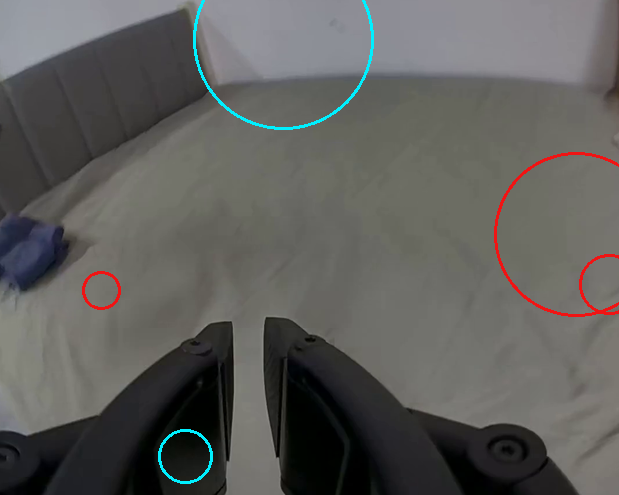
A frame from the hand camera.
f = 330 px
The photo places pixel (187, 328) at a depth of 371mm.
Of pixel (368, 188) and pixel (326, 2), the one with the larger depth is pixel (326, 2).
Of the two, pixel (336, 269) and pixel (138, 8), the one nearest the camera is pixel (336, 269).
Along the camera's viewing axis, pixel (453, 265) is 383mm out.
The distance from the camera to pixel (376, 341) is 333mm.
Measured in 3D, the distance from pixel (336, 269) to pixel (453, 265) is 143mm.
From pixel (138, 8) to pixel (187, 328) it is 1545mm.
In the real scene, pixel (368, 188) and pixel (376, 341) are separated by 264mm, point to point.
